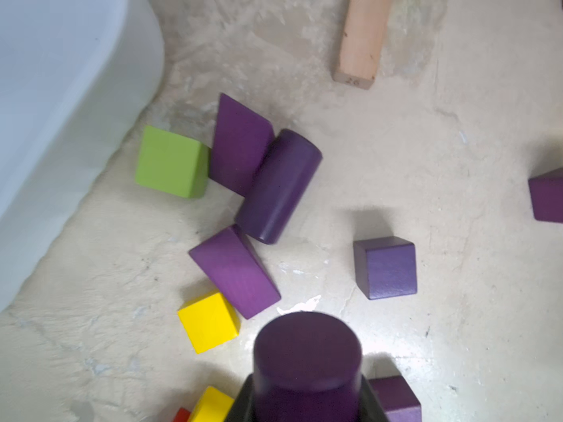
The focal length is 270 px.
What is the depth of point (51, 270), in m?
0.17
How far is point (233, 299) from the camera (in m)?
0.17
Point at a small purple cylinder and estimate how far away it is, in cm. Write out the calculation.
Position in the image: (306, 377)
Edges: (254, 395), (358, 395)
Span in the image = 358 - 254 = 104 px
True span ≈ 2.6 cm
Depth = focal length · true span / span in the image = 270 · 2.6 / 104 = 6.8 cm
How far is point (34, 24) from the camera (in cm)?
15.3
